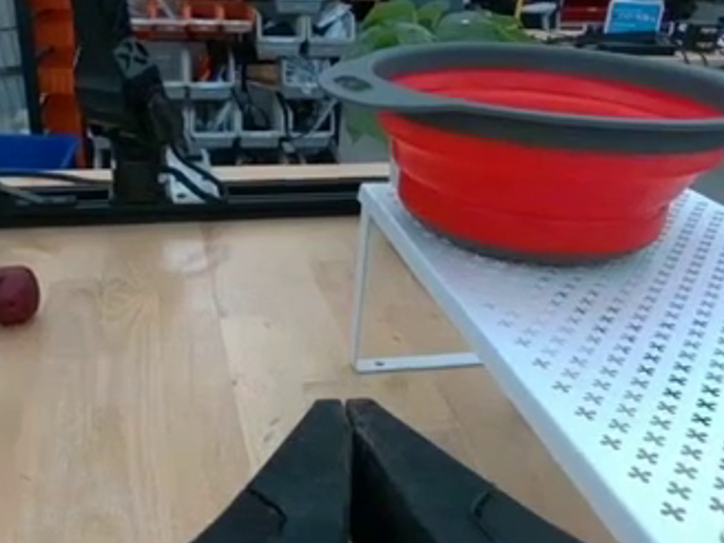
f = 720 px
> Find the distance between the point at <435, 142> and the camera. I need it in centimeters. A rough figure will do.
That's 34 cm.
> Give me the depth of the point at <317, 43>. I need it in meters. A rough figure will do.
Roughly 2.29 m.
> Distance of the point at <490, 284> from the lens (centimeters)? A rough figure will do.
Close to 34 cm.
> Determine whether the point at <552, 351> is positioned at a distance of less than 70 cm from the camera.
yes
